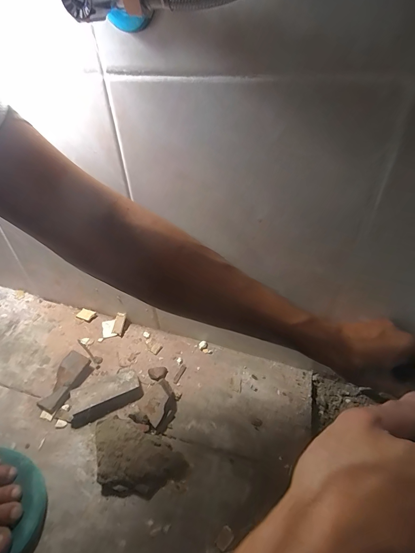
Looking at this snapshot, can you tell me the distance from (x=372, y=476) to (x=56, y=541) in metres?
0.334

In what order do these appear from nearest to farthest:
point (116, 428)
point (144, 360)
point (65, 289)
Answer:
point (116, 428) → point (144, 360) → point (65, 289)

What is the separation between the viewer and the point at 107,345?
0.484m

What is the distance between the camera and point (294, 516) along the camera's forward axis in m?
0.133

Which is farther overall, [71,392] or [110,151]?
[71,392]

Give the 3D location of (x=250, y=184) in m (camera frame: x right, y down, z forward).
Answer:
(0.043, -0.092, 0.292)

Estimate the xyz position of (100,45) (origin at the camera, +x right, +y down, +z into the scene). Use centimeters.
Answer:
(-9.2, -19.9, 24.9)

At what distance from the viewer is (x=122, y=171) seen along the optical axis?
1.069 ft

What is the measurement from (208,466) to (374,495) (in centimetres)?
27.0

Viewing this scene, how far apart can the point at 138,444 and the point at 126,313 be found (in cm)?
20.9

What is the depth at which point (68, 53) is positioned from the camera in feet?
0.862

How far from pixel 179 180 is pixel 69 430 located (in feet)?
1.125

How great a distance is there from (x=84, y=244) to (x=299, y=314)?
0.207 meters

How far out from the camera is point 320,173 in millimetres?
266

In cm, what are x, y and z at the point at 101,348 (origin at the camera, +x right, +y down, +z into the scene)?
(-17.1, 11.6, 47.9)

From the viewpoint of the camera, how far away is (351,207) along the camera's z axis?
273 mm

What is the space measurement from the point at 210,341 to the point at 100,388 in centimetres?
17.3

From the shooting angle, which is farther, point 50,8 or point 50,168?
point 50,8

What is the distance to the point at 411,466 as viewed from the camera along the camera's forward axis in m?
0.135

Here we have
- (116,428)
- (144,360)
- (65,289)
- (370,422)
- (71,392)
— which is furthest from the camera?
(65,289)

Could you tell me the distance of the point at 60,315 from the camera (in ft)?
1.746

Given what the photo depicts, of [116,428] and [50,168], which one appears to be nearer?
[50,168]

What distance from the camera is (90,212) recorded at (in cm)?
23.5
